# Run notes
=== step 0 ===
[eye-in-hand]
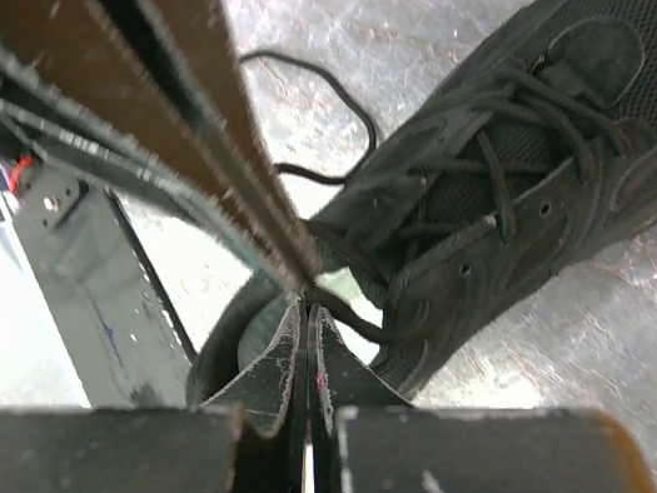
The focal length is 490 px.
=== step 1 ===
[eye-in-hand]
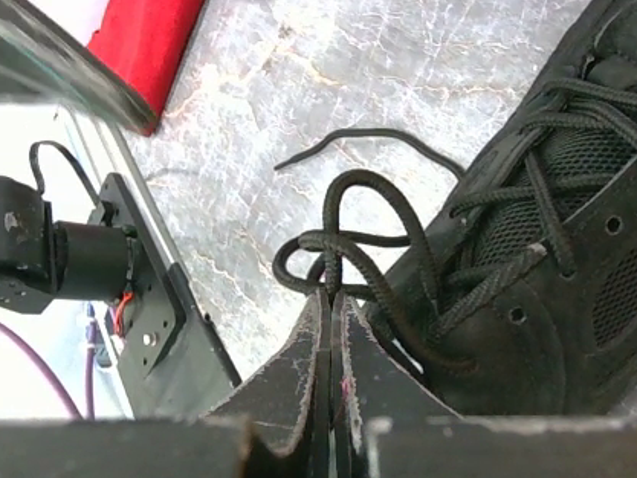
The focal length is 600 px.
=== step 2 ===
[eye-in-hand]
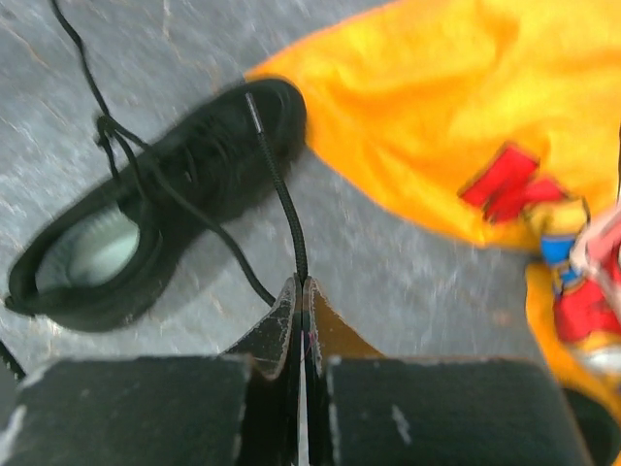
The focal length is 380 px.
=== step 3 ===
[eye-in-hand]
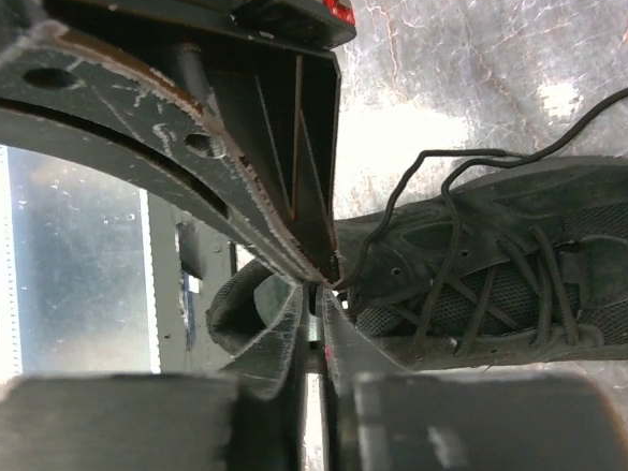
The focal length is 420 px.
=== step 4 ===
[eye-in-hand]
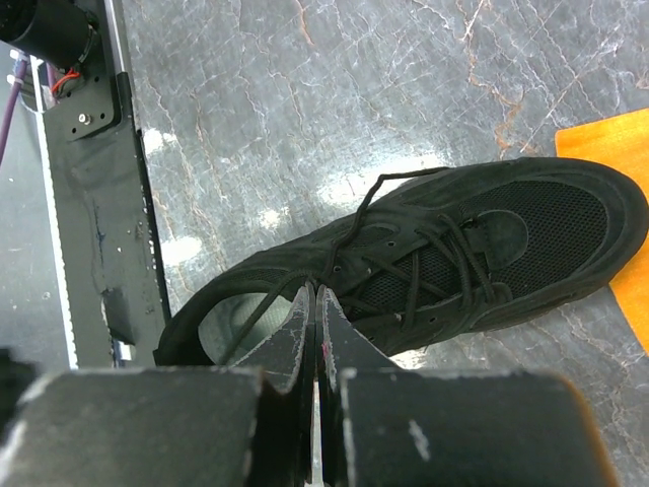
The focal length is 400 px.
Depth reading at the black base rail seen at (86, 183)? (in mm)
398 mm
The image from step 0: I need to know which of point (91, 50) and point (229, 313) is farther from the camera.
point (229, 313)
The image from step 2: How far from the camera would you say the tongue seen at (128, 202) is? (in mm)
259 mm
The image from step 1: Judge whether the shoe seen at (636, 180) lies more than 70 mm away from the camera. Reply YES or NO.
YES
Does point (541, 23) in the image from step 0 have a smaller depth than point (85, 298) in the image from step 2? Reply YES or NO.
YES
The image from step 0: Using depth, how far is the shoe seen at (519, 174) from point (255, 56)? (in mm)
214 mm
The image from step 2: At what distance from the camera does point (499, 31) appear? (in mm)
280 mm
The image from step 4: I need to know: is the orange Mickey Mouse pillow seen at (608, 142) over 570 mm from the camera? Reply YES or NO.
NO
